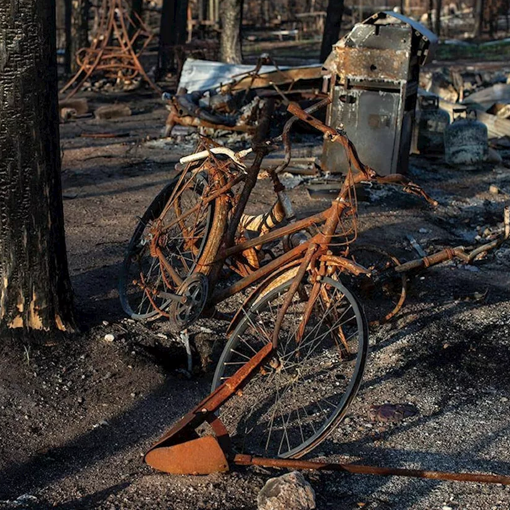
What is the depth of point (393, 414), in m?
4.758
